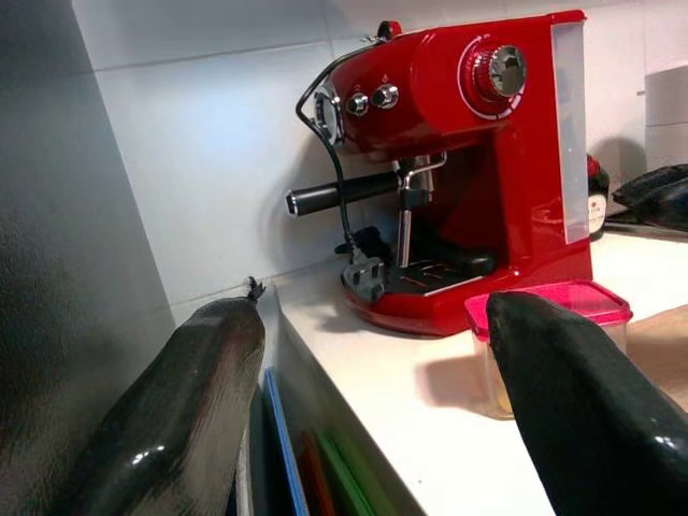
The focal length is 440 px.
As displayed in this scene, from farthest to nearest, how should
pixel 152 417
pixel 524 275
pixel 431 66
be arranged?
pixel 524 275 → pixel 431 66 → pixel 152 417

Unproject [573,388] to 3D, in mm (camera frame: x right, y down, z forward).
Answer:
(35, 20, 68)

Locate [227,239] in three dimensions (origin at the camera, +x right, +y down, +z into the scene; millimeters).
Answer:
(-161, -27, 586)

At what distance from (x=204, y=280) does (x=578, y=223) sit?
18.17 inches

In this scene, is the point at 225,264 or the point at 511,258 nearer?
the point at 511,258

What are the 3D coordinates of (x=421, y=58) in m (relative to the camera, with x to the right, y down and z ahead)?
(0.064, -0.174, 0.376)

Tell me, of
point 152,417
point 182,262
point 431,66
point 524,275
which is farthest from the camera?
point 182,262

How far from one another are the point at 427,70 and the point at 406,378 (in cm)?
26.7

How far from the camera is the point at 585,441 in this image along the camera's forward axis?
0.216 ft

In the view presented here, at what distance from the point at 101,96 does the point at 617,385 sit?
59.0 cm

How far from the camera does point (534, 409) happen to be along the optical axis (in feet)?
0.27

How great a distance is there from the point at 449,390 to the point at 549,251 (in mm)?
215

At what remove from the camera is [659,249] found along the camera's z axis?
0.56 meters

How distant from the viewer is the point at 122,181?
49.7 cm

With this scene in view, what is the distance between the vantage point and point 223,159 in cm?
57.0

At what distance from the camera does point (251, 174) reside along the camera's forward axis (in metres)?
0.59

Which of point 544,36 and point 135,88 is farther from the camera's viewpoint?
point 135,88

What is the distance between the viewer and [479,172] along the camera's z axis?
46.0cm

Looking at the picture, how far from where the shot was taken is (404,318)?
44.6 centimetres

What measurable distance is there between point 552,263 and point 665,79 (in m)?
0.36

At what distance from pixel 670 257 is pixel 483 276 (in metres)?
0.26

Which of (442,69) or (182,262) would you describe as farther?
(182,262)

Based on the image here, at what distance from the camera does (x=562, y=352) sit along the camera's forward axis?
0.234ft
